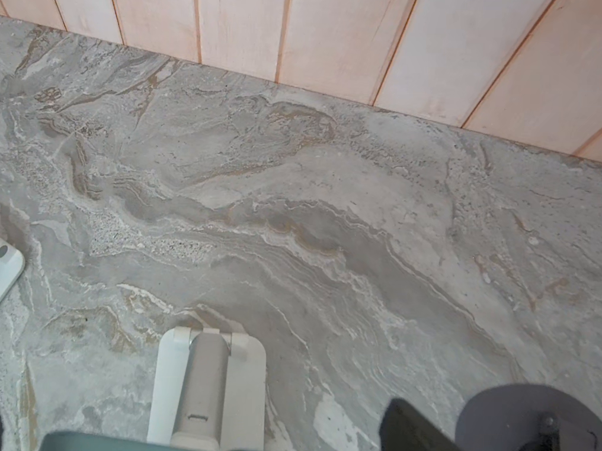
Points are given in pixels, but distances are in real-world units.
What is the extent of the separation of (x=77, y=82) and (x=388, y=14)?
254mm

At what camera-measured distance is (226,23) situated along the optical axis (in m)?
0.30

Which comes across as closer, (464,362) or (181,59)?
(464,362)

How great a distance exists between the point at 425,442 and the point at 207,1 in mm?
290

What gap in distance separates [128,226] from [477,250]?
236mm

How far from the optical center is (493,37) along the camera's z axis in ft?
0.90

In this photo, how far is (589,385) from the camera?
28.1 centimetres

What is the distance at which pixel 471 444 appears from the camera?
0.26 meters

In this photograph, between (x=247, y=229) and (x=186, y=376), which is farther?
(x=247, y=229)

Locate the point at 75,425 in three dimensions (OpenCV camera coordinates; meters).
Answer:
(-0.136, 0.115, 0.221)

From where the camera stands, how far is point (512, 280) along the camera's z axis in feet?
0.98

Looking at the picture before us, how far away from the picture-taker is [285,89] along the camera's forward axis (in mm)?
333

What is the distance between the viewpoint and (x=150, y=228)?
10.73 inches

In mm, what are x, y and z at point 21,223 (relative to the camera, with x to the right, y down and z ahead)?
(-210, 0, 258)

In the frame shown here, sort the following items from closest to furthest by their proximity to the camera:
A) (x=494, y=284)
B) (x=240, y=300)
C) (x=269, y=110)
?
1. (x=240, y=300)
2. (x=494, y=284)
3. (x=269, y=110)

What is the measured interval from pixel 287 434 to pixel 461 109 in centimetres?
24.1

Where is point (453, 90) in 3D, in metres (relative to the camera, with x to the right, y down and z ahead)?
(0.100, -0.090, 0.313)

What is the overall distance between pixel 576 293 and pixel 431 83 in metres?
0.15

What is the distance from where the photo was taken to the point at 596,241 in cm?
31.6

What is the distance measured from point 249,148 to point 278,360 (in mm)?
146

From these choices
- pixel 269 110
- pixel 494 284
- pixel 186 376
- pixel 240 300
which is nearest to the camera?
pixel 186 376

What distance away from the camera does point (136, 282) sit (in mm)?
257

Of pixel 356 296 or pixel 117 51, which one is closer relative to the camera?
pixel 356 296
